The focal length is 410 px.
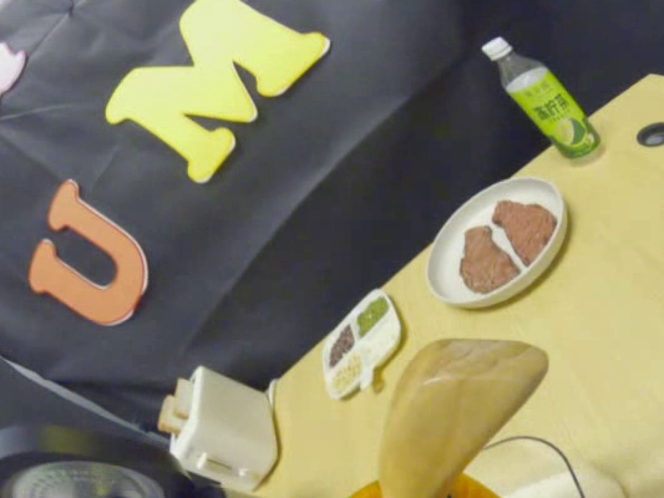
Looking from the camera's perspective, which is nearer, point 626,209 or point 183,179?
point 626,209

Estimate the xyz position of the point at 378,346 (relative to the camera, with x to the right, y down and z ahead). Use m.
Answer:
(0.060, 0.148, 0.515)

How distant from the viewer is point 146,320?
80.4 centimetres

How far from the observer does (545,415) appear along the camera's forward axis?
0.26 metres

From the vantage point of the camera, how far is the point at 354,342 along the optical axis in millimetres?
572

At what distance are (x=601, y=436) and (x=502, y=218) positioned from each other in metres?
0.34

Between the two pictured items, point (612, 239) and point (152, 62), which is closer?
point (612, 239)

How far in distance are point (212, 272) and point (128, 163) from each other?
11.90 inches

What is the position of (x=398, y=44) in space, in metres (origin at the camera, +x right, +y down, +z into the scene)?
(0.086, -0.395, 0.582)

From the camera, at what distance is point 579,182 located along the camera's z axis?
1.372ft

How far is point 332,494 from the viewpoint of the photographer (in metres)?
0.40

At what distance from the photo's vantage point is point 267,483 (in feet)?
1.74

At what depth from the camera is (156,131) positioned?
66.8cm

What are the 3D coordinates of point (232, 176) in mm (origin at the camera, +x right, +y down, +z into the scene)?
(-181, -151, 693)

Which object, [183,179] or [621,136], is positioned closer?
[621,136]

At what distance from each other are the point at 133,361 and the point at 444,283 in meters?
0.73

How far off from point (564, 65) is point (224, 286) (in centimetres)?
79.6

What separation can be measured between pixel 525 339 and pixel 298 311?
51.8 cm

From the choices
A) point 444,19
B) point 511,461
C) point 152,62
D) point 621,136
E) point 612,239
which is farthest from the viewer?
point 152,62

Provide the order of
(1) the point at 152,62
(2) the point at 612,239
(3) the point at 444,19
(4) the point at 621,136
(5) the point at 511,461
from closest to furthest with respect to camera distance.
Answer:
(5) the point at 511,461 → (2) the point at 612,239 → (4) the point at 621,136 → (3) the point at 444,19 → (1) the point at 152,62

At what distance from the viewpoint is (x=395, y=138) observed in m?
0.65

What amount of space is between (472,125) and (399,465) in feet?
2.17

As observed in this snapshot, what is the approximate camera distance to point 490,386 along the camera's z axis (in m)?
0.08
